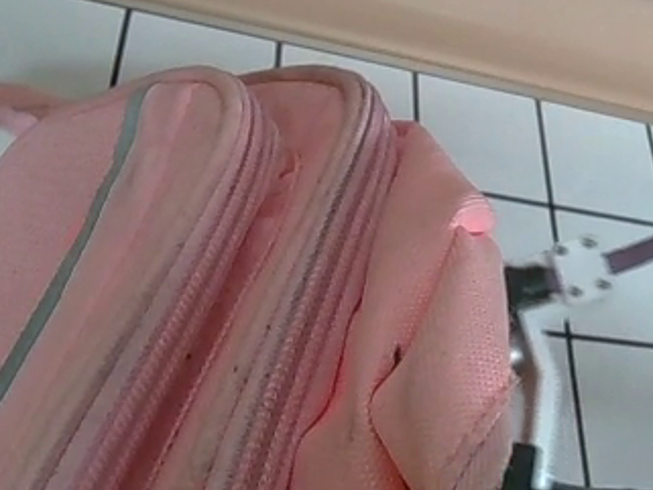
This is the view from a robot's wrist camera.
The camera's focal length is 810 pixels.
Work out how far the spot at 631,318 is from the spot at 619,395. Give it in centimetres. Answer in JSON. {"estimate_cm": 6.1}
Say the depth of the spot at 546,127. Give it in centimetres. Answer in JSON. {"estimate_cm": 59.8}
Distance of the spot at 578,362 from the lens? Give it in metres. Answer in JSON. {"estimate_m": 0.501}
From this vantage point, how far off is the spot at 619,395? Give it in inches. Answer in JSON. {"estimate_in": 19.5}
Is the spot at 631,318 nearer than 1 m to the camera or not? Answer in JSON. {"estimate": true}
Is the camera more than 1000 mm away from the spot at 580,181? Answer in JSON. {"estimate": false}
